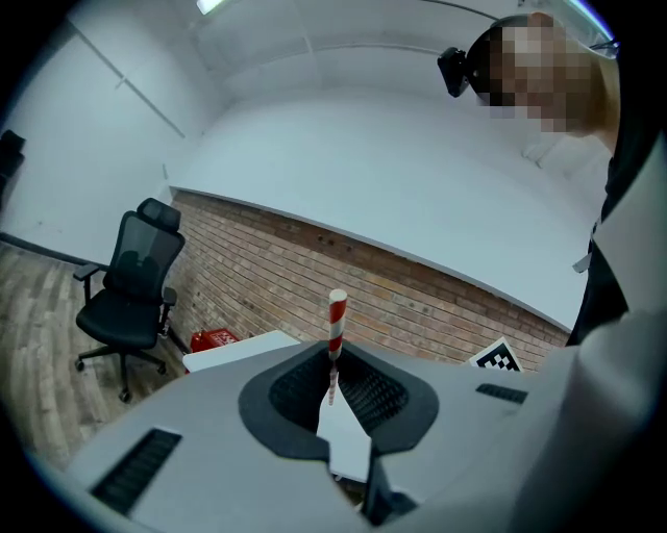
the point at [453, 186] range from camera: 77.4 centimeters
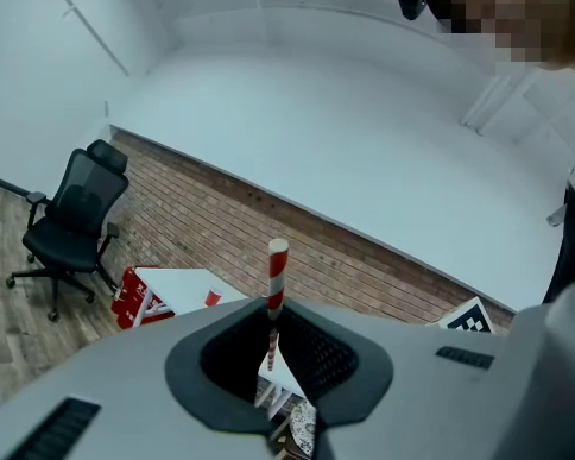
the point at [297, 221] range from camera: 125.0 centimeters
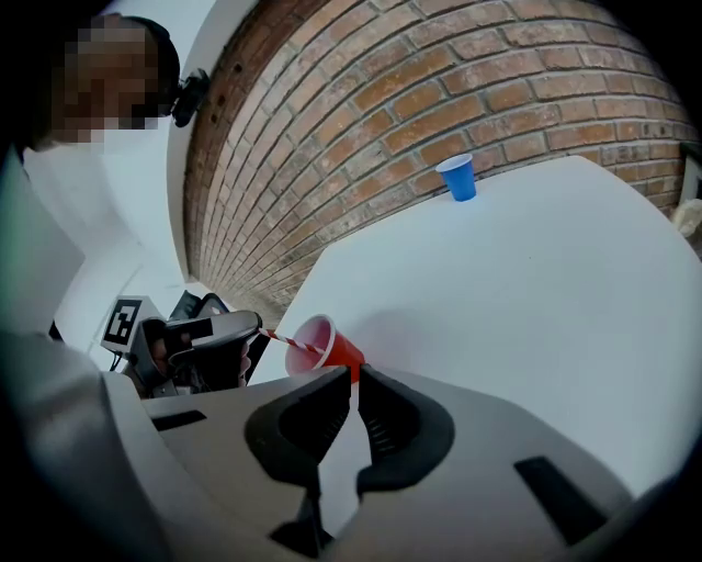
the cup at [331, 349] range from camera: 16.1 centimeters
